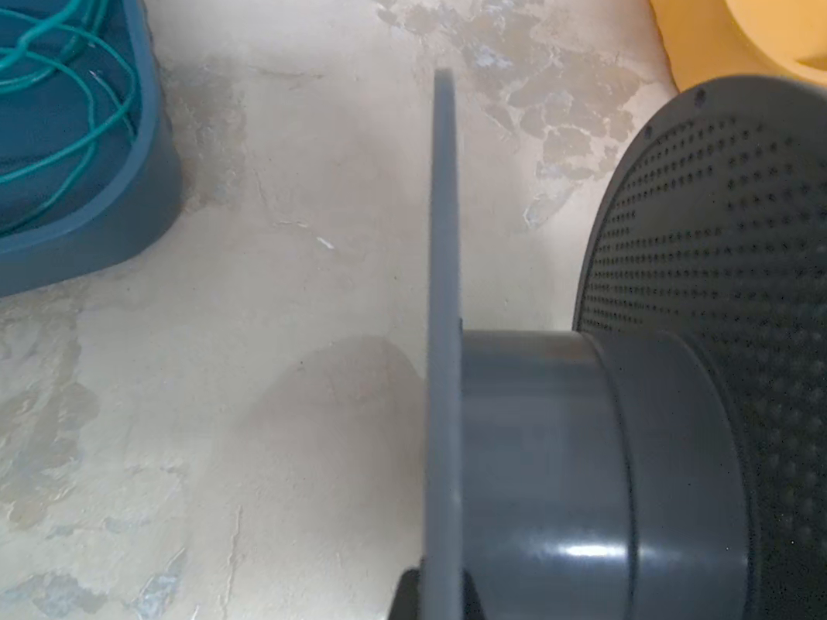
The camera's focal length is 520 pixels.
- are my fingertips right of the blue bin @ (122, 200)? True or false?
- True.
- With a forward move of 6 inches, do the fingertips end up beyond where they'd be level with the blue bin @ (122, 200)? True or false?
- True.
